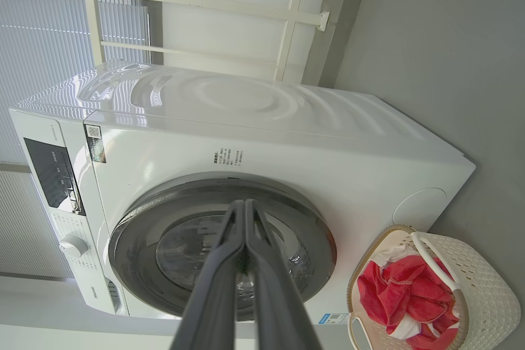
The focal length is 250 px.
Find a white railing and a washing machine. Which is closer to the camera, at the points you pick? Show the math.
White railing: pixel (290, 14), depth ≈ 106.2 cm
Washing machine: pixel (157, 141), depth ≈ 39.6 cm
Compare the depths: 39.6 < 106.2
Answer: washing machine
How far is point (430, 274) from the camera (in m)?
0.437
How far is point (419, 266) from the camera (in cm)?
44.6
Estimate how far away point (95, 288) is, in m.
0.639
